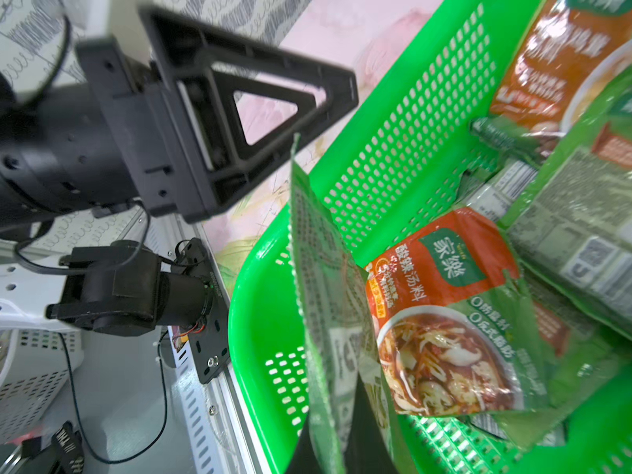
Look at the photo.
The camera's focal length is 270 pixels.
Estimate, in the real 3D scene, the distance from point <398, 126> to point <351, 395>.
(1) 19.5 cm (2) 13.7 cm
1
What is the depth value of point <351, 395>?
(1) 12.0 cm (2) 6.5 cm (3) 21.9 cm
2
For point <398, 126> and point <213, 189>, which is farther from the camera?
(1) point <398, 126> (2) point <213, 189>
1
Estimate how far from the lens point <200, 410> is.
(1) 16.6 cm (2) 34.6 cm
2
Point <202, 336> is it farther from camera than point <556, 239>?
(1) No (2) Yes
2
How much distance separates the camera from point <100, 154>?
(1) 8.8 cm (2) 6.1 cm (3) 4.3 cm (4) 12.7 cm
4
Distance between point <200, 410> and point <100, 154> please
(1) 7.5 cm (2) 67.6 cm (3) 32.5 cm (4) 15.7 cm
3
